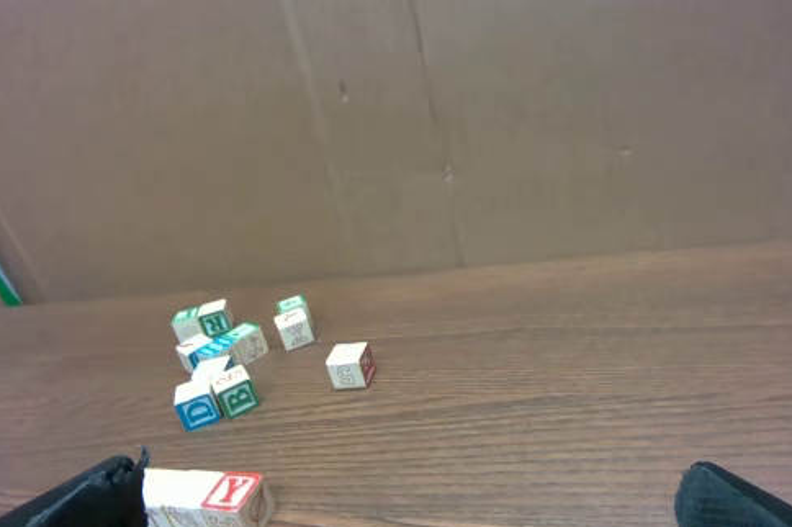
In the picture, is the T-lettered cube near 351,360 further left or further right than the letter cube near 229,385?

right

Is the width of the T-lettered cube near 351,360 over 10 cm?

no

